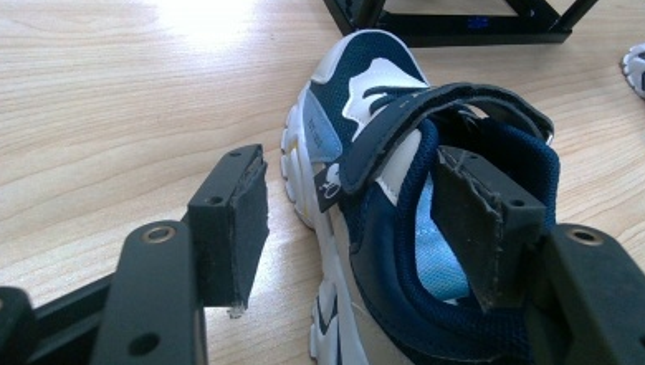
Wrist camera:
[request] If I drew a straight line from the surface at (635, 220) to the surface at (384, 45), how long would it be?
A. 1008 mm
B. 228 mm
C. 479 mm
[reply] B. 228 mm
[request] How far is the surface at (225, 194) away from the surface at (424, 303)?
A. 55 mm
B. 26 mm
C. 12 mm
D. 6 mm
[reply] A. 55 mm
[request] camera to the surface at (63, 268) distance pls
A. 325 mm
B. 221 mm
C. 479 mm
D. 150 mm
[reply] D. 150 mm
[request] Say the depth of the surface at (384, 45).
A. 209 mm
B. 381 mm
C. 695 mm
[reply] A. 209 mm
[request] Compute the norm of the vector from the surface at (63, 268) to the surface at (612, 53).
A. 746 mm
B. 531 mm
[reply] B. 531 mm
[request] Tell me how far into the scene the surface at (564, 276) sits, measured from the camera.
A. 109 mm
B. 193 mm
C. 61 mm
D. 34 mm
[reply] C. 61 mm
